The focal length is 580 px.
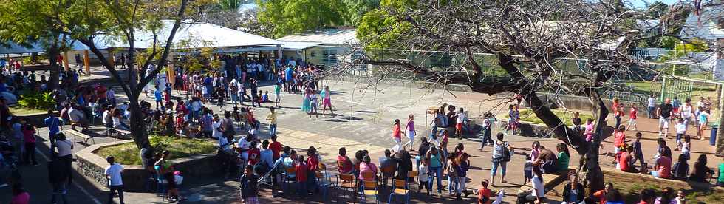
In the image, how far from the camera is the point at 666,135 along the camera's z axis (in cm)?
1819

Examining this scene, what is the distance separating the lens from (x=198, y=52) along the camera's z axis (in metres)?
16.9

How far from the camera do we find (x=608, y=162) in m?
15.6

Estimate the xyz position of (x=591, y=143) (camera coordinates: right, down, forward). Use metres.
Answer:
(4.16, 0.76, 10.53)

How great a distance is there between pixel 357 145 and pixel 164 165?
6949 millimetres

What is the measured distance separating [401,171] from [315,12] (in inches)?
1360

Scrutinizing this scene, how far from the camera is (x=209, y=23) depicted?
3625cm

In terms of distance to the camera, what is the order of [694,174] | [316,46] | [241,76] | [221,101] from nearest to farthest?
[694,174], [221,101], [241,76], [316,46]

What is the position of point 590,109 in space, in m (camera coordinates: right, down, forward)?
(9.13, 0.31, 23.19)

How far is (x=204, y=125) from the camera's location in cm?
1720

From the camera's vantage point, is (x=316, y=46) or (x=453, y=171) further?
(x=316, y=46)

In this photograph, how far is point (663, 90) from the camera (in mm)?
21734

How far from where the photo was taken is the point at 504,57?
33.0 feet

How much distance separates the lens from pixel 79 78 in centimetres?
3278

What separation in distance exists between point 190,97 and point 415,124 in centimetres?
1152

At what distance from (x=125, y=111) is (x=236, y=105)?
5.38 meters

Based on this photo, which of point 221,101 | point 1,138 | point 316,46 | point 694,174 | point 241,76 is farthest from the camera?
point 316,46

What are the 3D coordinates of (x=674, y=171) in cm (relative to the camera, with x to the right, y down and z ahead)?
(668, 148, 1242)

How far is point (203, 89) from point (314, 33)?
62.7 ft

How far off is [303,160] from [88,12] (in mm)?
6277

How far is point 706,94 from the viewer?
23812mm

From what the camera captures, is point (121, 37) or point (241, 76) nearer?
point (121, 37)

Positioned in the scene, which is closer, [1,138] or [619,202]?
[619,202]
